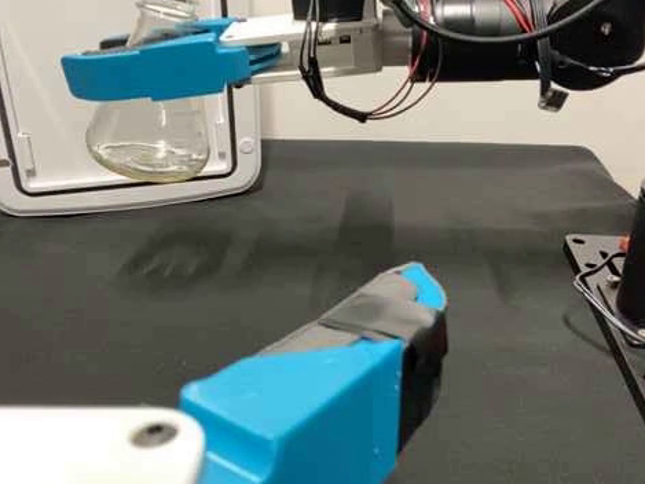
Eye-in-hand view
the surface at (464, 171) to the surface at (47, 44) dist:
0.45 m
farther one between the surface at (462, 167) and the surface at (644, 294):
the surface at (462, 167)
the surface at (47, 44) z-depth:
0.55 m
the surface at (464, 171) z distance from camera:
0.71 m
closer to camera (the surface at (26, 312) vs the surface at (345, 206)):
the surface at (26, 312)
distance camera to the surface at (59, 2):
0.54 m
measured distance the surface at (59, 2) to the surface at (26, 312):
0.28 m
